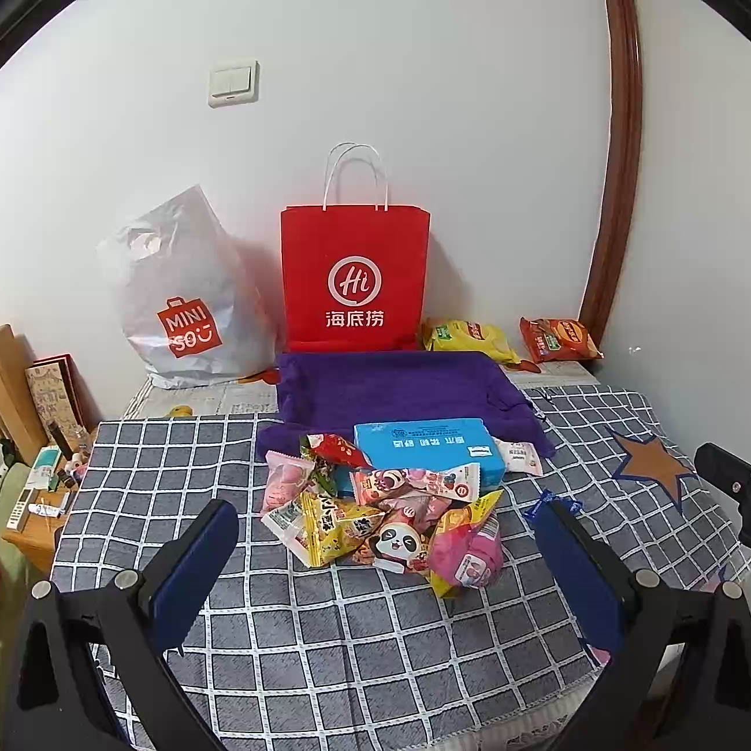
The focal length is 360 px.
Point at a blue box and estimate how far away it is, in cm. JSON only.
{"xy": [417, 444], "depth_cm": 37.7}
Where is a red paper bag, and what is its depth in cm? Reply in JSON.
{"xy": [353, 264], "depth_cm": 52.7}
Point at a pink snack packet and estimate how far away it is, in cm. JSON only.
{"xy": [289, 473], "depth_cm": 34.7}
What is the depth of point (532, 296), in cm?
74.0
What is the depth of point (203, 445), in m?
0.428
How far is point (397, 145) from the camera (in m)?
0.512
